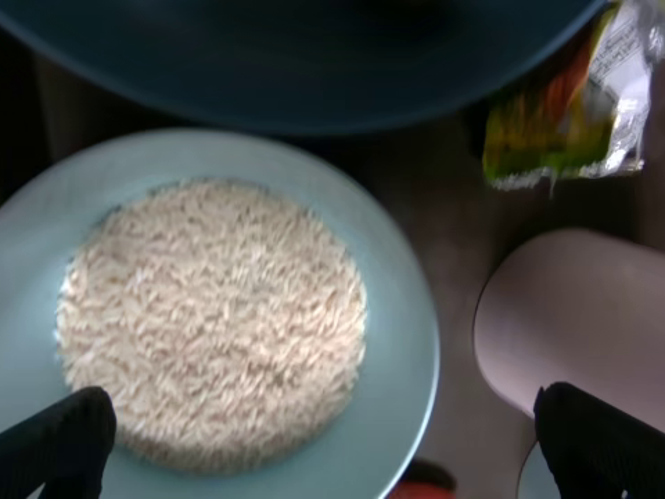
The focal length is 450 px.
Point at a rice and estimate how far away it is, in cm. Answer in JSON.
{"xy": [214, 298], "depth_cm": 13.9}
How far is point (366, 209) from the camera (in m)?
0.105
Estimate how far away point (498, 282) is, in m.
0.165
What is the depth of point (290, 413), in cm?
14.5
